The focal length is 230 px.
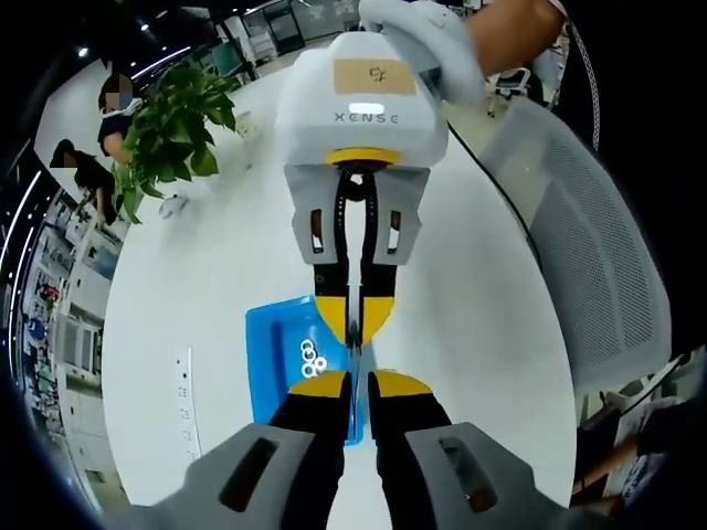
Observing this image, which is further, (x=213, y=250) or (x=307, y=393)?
(x=213, y=250)

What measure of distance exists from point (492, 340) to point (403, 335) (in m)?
0.11

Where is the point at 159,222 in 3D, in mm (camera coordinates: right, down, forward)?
(-619, -135, 520)

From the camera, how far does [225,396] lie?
26.7 cm

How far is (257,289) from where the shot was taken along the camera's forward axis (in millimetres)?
335

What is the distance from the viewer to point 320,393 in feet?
0.27

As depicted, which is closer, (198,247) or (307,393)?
(307,393)

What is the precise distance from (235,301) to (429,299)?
29.0cm

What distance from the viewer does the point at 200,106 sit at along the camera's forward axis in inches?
12.16

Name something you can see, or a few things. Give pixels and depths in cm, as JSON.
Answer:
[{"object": "container", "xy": [264, 353], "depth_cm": 26.3}, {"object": "tweezers", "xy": [351, 337], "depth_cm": 16.7}]

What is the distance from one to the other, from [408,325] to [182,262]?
1.556 ft

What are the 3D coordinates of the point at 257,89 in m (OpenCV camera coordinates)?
(-0.539, -0.942, 0.899)

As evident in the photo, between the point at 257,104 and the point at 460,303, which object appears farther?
the point at 257,104

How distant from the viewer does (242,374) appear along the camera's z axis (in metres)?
0.28

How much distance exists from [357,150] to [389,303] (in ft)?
0.35

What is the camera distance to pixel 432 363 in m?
0.24

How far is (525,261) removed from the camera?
0.27m

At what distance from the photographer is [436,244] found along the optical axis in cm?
31.0
